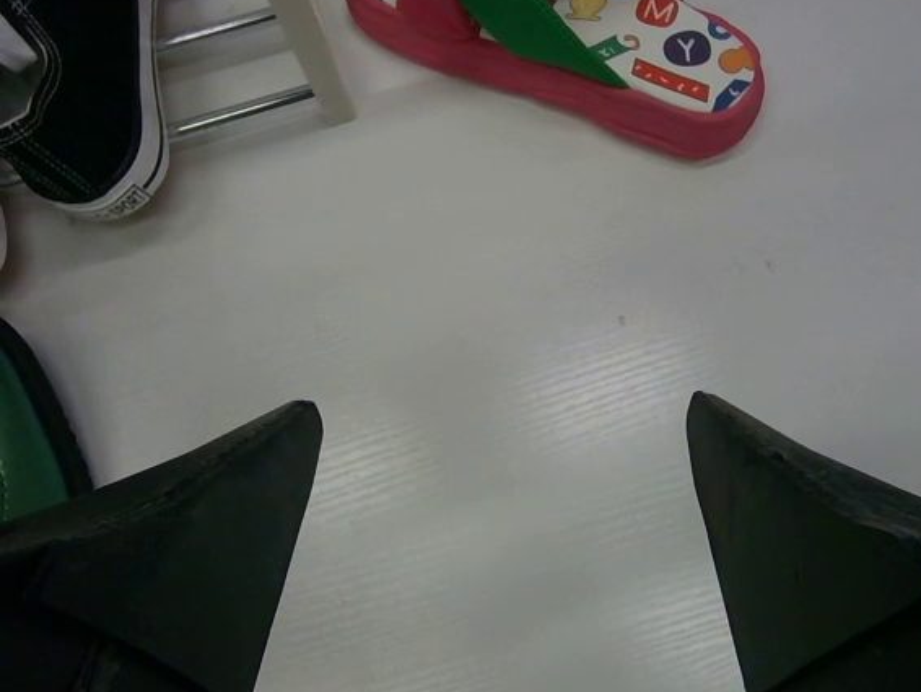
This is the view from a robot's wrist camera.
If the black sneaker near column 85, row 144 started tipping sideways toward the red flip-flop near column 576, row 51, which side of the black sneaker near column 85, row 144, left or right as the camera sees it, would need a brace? right
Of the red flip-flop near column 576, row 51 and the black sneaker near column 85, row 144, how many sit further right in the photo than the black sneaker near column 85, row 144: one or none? one
